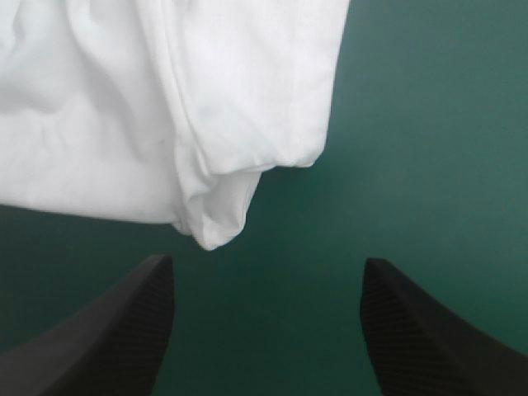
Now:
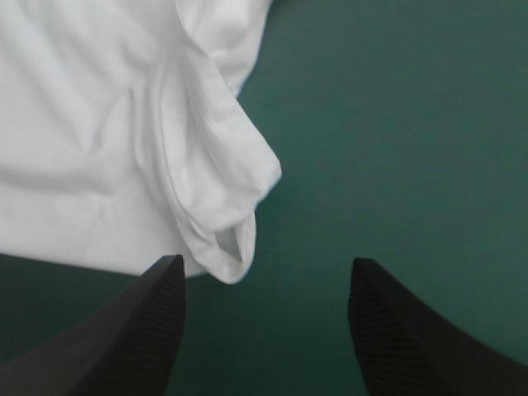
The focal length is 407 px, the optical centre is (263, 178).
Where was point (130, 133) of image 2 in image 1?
[65, 22]
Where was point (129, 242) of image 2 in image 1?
[83, 174]
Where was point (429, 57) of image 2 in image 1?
out of view
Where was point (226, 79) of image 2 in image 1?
out of view
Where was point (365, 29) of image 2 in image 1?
out of view
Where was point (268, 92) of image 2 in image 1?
out of view
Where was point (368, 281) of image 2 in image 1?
on the gripper
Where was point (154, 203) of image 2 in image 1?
[109, 120]
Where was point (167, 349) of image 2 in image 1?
on the gripper
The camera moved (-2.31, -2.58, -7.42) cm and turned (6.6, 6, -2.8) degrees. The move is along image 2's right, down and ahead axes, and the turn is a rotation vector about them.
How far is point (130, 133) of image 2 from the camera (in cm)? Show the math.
In image 1: (65, 22)
Lens distortion: small
With the camera's turn undone = (65, 22) rotated by (-6.6, -6, 2.8) degrees = (25, 56)
Parallax in x = 25 - 130 = -105 px
Pixels from centre = 25 - 263 = -238 px
Depth = (focal length * move right - pixels from centre * move ahead) / parallax = (407 * (-2.31) - (-238) * (-7.42)) / (-105) = (-940.17 - 1765.96) / (-105) = -2706.13 / (-105) = 25.8 cm
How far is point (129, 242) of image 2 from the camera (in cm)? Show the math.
In image 1: (83, 174)
Lens distortion: small
With the camera's turn undone = (83, 174) rotated by (-6.6, -6, 2.8) degrees = (28, 212)
Parallax in x = 28 - 129 = -101 px
Pixels from centre = 28 - 263 = -235 px
Depth = (focal length * move right - pixels from centre * move ahead) / parallax = (407 * (-2.31) - (-235) * (-7.42)) / (-101) = (-940.17 - 1743.7) / (-101) = -2683.87 / (-101) = 26.6 cm
